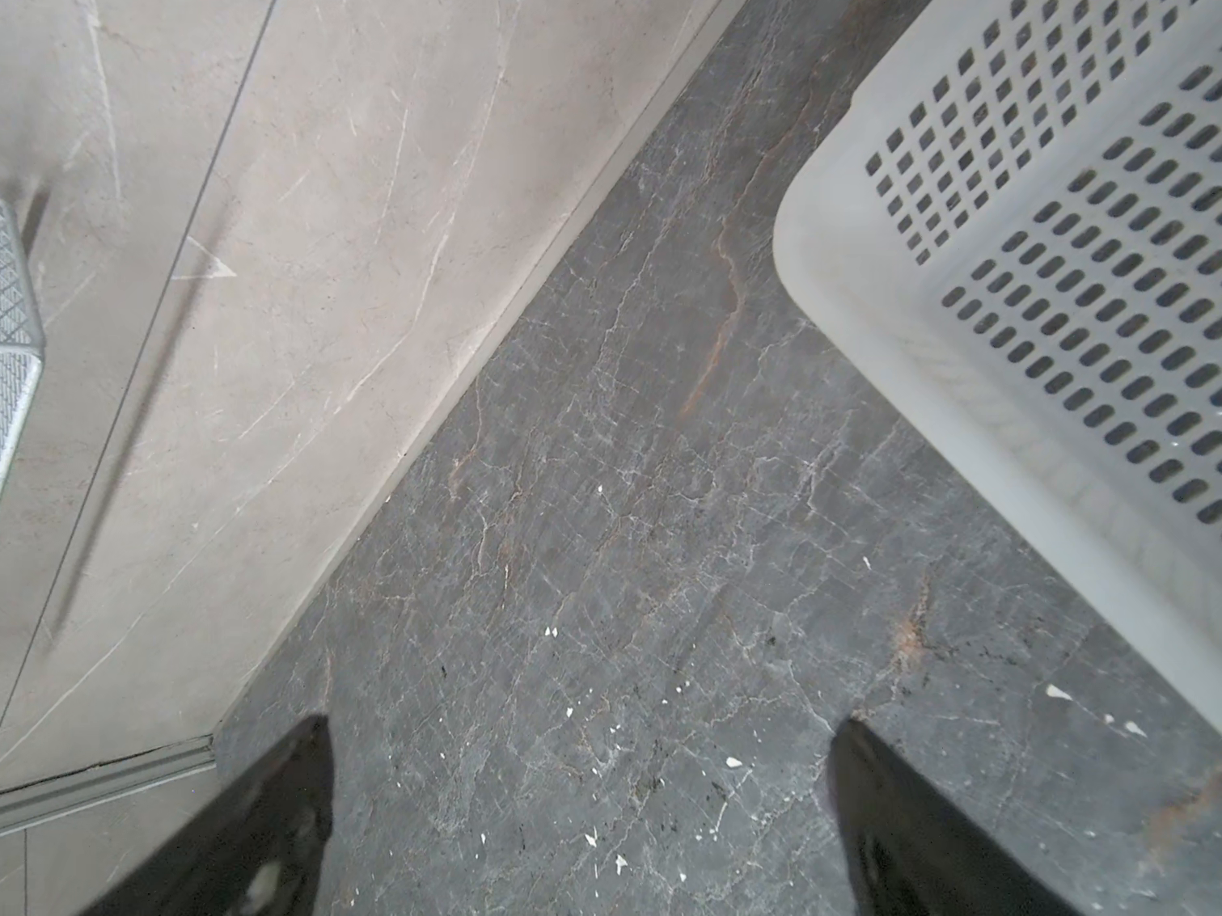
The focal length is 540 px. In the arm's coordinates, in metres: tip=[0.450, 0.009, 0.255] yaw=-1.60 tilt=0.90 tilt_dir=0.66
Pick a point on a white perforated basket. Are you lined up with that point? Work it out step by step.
White perforated basket: pixel (1083, 234)
Going straight down, the gripper lands at: (868, 604)
Error right in the image ≈ 0.102 m
Error up in the image ≈ 0.155 m
Image right, in the arm's axes = (cos(yaw), sin(yaw)) = (cos(-1.60), sin(-1.60)) = (-0.029, -1.000)
Image up, in the arm's axes = (-sin(yaw), cos(yaw)) = (1.000, -0.029)
Move = error right × image right + error up × image up = 0.102 × (-0.029, -1.000) + 0.155 × (1.000, -0.029) = (0.152, -0.106) m
New position = tip + move = (0.450, 0.009) + (0.152, -0.106) = (0.602, -0.097) m
Length of the move = √(0.152² + (-0.106)²) = 0.185 m
Lined up (within 0.02 m)? 0.185 ≥ 0.02, so no
